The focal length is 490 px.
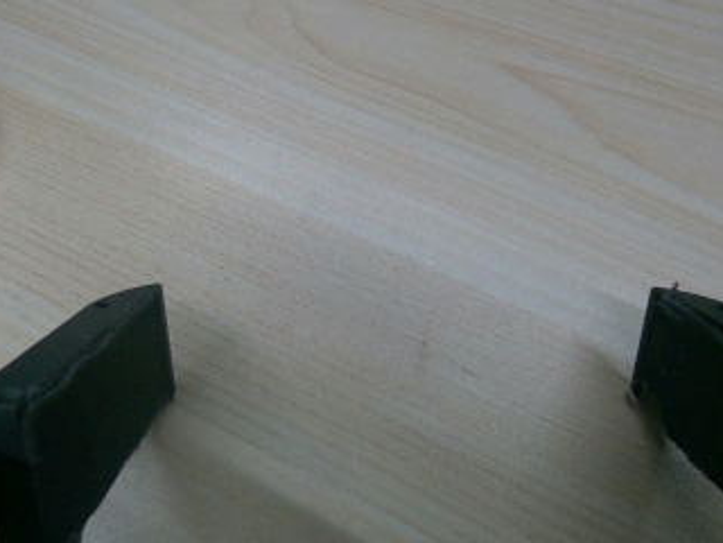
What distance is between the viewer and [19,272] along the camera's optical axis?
0.11 meters

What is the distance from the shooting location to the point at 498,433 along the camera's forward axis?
93 millimetres

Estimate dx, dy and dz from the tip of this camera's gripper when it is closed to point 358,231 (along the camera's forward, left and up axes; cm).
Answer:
(0.1, 0.9, 1.6)

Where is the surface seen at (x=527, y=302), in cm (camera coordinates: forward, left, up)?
(10.6, -3.6, -0.7)

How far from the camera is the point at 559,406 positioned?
9.6cm

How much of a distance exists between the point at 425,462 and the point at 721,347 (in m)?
0.05

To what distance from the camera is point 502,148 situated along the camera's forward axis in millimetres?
125

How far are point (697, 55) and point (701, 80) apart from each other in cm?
1.1

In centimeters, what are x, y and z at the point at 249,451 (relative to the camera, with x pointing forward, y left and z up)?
(9.2, 2.1, -3.4)

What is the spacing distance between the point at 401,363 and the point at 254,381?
0.097ft

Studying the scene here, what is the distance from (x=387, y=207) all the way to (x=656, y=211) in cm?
6.4

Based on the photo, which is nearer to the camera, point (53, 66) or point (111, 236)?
point (111, 236)

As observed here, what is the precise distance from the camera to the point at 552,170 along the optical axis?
0.12 m

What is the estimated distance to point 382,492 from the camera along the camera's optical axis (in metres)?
0.09

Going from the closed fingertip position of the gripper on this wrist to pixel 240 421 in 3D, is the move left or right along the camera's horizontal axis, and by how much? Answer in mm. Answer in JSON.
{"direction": "left", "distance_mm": 31}

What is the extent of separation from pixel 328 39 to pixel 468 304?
0.09 meters

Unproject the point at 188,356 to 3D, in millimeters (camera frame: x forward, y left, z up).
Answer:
(100, 35, -17)

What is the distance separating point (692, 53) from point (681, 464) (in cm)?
11.8

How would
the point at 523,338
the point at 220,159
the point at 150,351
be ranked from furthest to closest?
the point at 220,159, the point at 523,338, the point at 150,351

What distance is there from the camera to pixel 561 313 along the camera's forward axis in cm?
10.5

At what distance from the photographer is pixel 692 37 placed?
145 millimetres

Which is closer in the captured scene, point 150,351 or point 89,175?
point 150,351

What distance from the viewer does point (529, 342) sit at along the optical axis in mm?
102

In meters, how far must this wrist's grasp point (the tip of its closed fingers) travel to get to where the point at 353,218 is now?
0.02

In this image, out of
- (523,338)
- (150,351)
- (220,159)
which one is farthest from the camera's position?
(220,159)

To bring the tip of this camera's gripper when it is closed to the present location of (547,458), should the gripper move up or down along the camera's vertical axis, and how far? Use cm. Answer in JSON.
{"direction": "down", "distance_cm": 2.8}
